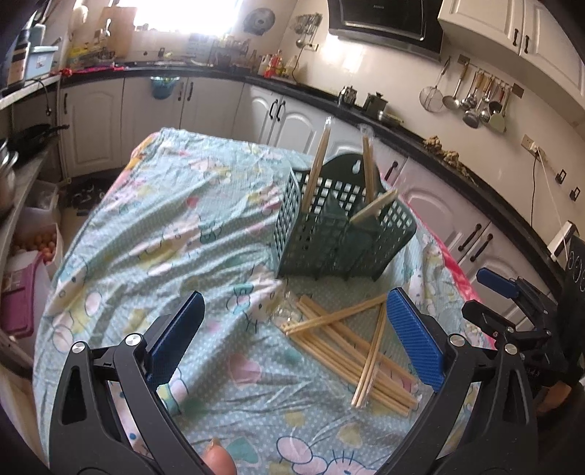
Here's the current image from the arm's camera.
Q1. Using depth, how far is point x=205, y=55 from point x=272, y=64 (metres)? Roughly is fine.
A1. About 0.6 m.

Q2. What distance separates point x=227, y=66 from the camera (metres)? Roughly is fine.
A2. About 1.4 m.

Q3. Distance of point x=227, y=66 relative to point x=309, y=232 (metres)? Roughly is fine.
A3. About 1.9 m.

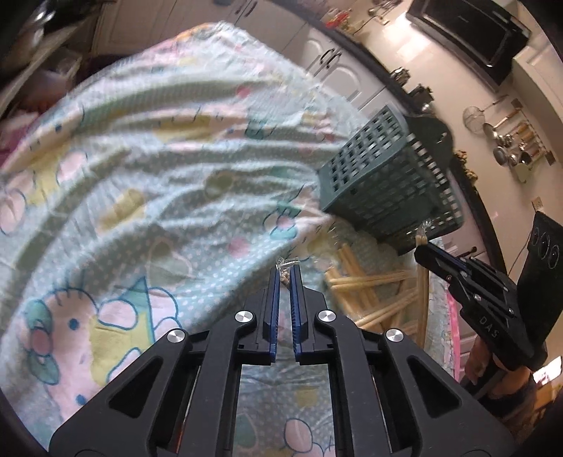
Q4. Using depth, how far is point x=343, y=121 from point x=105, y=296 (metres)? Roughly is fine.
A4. About 0.5 m.

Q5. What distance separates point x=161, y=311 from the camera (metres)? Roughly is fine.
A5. About 0.1 m.

